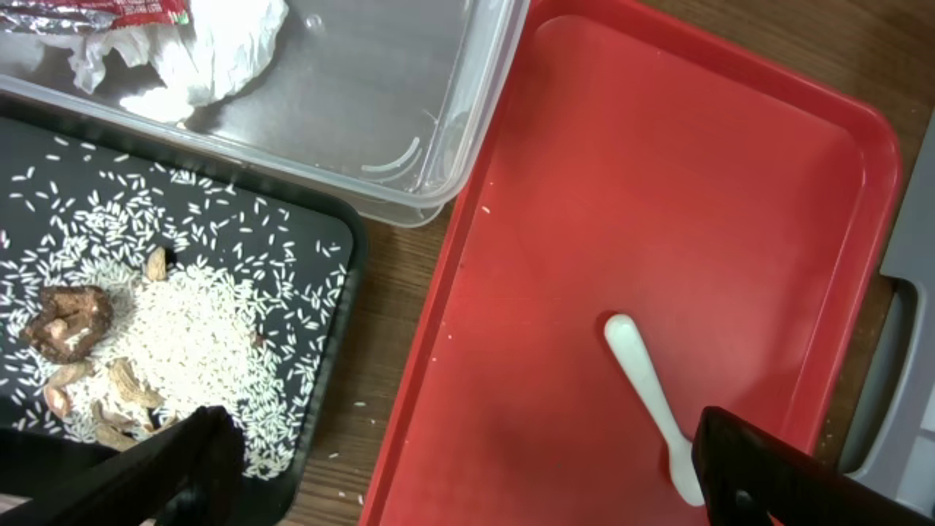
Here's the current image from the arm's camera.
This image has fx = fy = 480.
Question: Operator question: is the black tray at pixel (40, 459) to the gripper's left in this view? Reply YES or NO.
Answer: YES

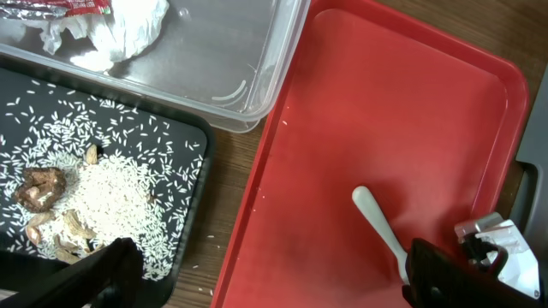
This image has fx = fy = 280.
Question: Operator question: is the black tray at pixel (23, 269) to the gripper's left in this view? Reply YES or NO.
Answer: YES

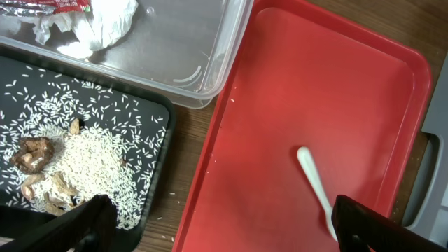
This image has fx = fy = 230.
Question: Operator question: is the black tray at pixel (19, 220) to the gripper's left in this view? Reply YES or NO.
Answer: YES

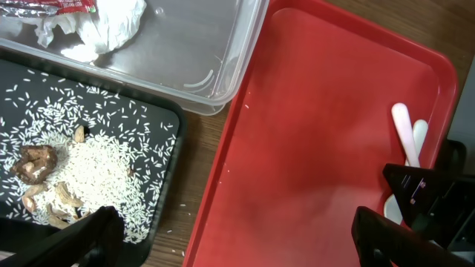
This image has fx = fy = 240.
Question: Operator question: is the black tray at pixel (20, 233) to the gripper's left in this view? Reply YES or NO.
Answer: YES

